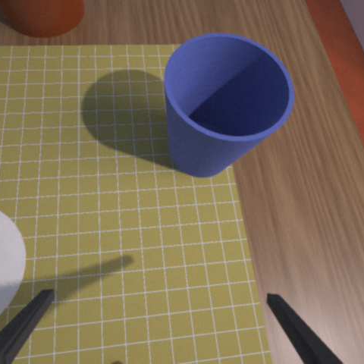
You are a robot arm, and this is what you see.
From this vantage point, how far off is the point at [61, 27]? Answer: 0.267 metres
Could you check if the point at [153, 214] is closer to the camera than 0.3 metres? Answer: Yes
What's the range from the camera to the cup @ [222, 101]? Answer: 0.231 metres
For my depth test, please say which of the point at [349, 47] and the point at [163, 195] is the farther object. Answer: The point at [349, 47]
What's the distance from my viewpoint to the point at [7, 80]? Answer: 0.246 metres
